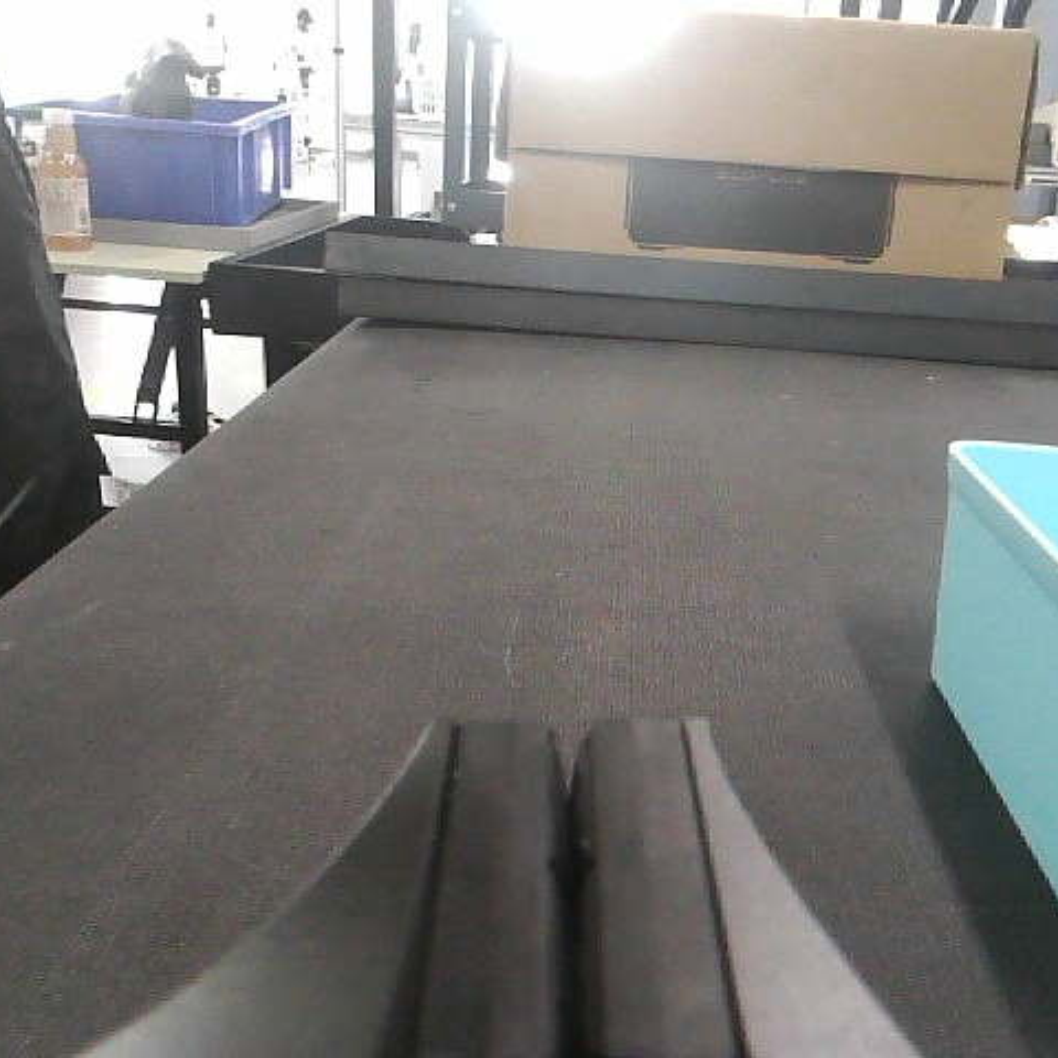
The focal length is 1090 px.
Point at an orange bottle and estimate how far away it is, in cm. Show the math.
Pixel: (67, 181)
Opposite edges: (54, 108), (67, 248)
Size in the image = sqrt((67 - 54)**2 + (248 - 108)**2) = 141 px
Real size ~ 17.5 cm
Depth = focal length * real size / size in the image = 1090 * 17.5 / 141 = 135.3 cm
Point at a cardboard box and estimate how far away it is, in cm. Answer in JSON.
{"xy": [770, 146], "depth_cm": 94.5}
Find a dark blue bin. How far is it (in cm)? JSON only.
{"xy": [179, 159], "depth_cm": 146.2}
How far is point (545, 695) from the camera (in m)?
0.419
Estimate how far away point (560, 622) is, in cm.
47.4
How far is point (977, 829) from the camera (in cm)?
35.7
